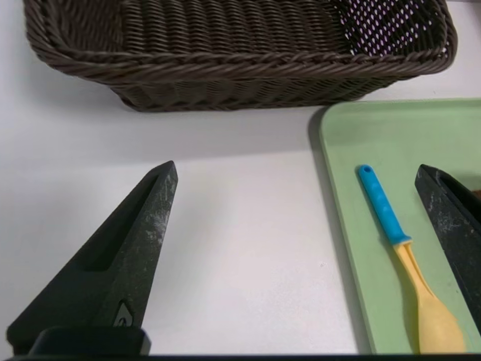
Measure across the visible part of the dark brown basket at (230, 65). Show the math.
Real size ≈ 28.4 cm
Edge pixels: (36, 56), (455, 56)
Size in the image = 455 - 36 = 419 px
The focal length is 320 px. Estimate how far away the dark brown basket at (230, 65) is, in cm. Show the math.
Depth = focal length × real size / size in the image = 320 × 28.4 / 419 = 21.7 cm
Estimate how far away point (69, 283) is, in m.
0.069
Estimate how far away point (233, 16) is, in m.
0.342
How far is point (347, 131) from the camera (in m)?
0.318
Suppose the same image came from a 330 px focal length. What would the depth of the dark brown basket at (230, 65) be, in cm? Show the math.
Depth = focal length × real size / size in the image = 330 × 28.4 / 419 = 22.4 cm
